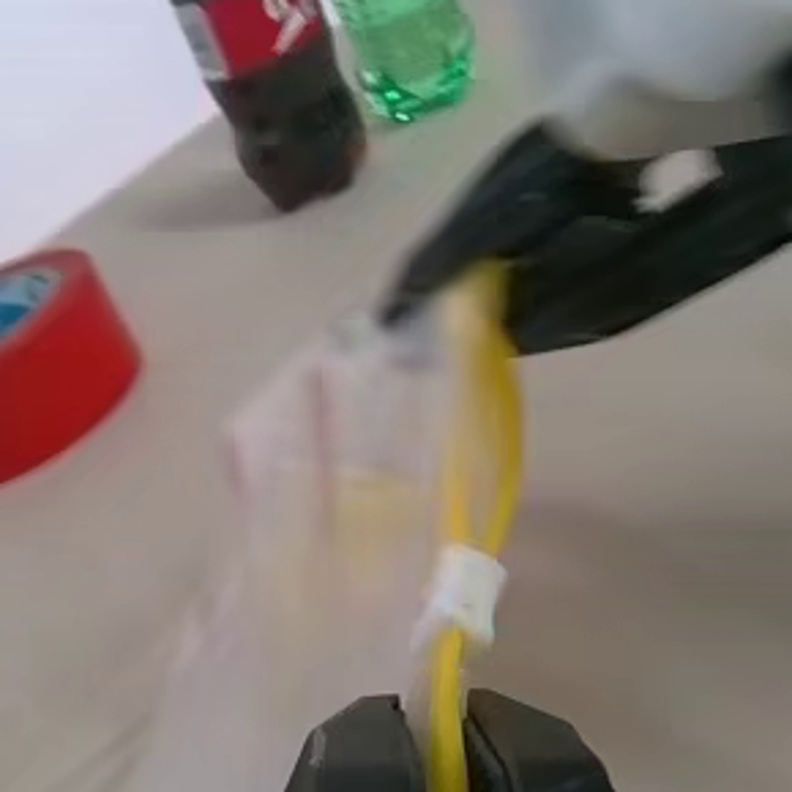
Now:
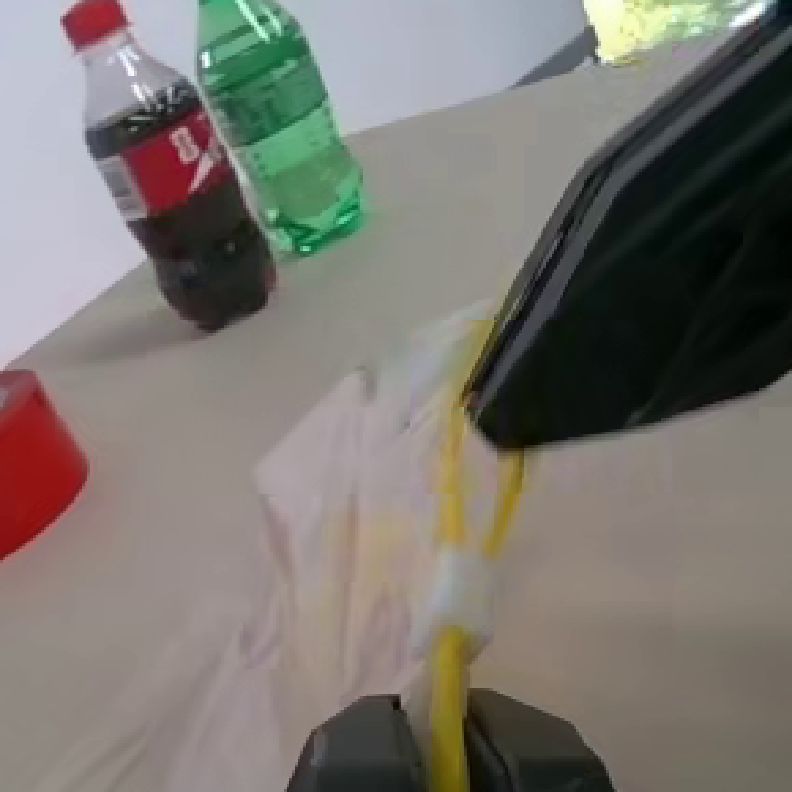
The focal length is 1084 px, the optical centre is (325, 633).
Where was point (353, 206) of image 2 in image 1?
[460, 71]
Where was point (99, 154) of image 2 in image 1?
[177, 0]
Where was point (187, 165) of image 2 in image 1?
[274, 21]
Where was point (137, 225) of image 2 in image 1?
[216, 85]
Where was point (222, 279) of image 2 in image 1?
[306, 154]
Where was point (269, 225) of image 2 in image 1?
[365, 88]
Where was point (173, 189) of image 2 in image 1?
[257, 50]
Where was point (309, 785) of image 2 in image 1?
on the gripper
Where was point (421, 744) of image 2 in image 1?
on the gripper
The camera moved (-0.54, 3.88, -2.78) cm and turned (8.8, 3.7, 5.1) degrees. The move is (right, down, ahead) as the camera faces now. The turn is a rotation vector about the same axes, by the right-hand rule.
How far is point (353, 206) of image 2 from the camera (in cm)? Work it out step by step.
In image 1: (460, 71)
Lens distortion: too large to triangulate
Depth ≈ 58.2 cm
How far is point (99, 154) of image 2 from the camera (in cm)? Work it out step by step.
In image 1: (177, 0)
Lens distortion: too large to triangulate
Depth ≈ 50.1 cm
